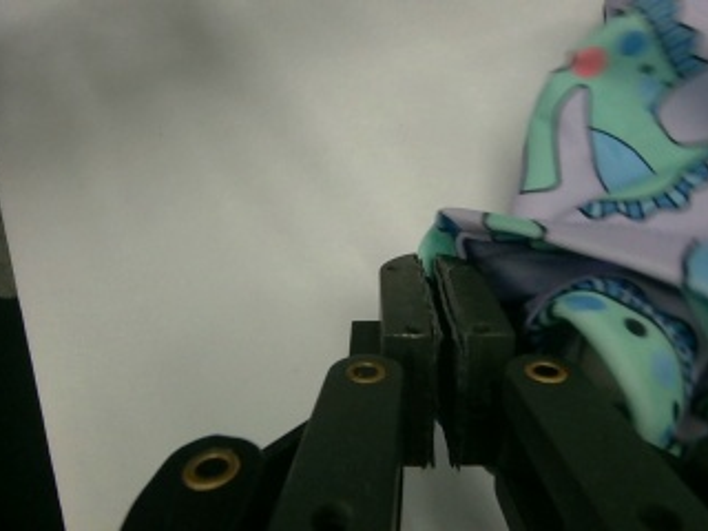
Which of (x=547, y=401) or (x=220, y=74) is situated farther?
(x=220, y=74)

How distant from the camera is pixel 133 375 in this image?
5.30 inches

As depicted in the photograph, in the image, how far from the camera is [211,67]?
0.629 feet

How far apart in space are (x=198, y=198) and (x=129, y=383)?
61 millimetres

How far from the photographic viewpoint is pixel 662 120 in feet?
0.387

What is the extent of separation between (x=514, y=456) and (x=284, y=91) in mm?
152

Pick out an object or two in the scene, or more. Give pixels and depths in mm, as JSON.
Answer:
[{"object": "shirt", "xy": [689, 167], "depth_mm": 109}]

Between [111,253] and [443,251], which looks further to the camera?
[111,253]

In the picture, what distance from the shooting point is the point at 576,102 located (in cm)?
12.1

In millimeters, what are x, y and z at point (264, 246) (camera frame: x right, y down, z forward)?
(-27, -6, 148)

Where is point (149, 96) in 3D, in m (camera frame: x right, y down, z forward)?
(-0.078, -0.065, 0.189)

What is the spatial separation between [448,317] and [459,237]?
0.019 metres

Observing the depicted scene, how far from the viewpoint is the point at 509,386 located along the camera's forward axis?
0.067 metres

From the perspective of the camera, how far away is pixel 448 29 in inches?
7.23

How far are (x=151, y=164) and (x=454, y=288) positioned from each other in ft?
0.423

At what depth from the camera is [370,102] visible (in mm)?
170

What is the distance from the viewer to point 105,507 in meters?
0.119

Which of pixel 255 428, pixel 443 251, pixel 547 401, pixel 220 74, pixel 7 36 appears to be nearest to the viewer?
pixel 547 401
